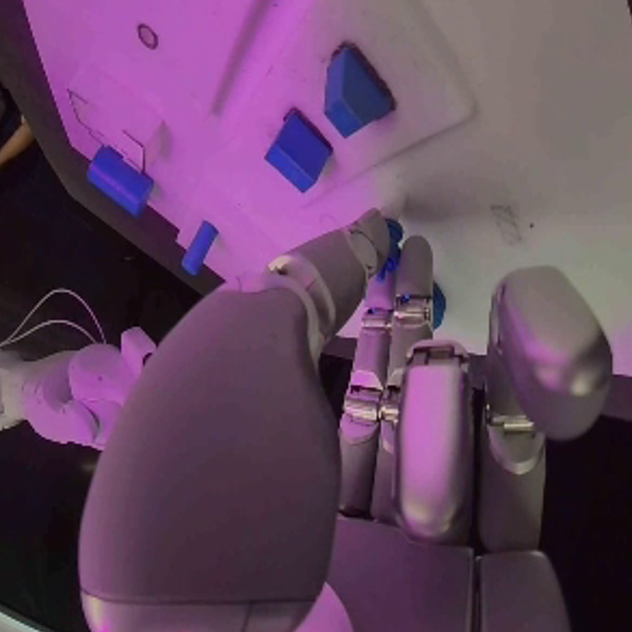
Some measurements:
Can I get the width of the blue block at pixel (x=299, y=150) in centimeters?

1.9 centimeters

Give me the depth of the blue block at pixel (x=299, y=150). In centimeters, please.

10.1 centimeters

